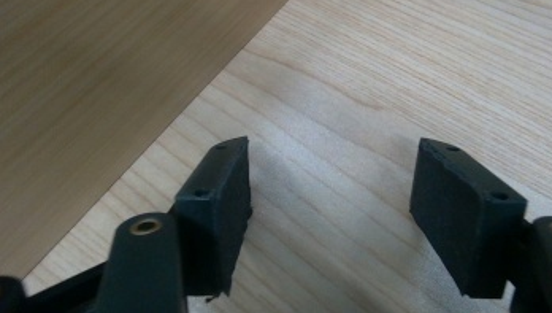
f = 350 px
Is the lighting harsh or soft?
The lighting is soft, with only faint shadows on the surface.
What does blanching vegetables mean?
Briefly boiling, then chilling them
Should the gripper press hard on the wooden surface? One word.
No
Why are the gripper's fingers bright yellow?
They aren't yellow; the gripper's fingers are black.
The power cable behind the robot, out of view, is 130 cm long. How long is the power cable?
The power cable is 130 cm long.
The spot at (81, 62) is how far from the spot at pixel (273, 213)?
6.5 cm
